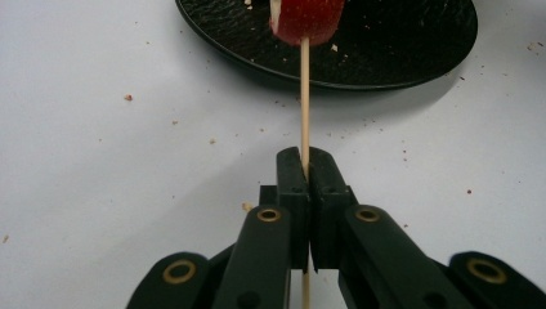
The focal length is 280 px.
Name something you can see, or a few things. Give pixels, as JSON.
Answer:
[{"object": "thin wooden skewer", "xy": [304, 97]}]

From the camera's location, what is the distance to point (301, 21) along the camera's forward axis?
0.09 m

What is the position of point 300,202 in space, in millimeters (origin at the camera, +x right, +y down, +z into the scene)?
(8, 13, 77)

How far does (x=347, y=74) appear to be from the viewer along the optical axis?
15.4 centimetres

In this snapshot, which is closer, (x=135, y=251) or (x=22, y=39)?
(x=135, y=251)

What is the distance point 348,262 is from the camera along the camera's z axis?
0.07 m

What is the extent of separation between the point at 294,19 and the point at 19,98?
15.7 cm

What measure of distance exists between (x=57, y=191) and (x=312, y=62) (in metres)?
0.14

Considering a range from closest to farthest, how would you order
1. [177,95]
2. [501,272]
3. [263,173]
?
[501,272]
[263,173]
[177,95]

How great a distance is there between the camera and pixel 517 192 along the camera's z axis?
0.473 ft

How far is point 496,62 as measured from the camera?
0.20 metres

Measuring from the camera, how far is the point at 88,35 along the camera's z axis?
18.0cm

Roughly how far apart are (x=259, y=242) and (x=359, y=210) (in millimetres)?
28

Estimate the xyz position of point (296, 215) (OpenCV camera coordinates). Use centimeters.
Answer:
(0.6, 1.7, 7.8)

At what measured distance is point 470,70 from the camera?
193 millimetres

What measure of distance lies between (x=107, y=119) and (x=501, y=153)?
0.22m

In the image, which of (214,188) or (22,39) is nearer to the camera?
(214,188)

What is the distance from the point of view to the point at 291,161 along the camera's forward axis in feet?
0.31
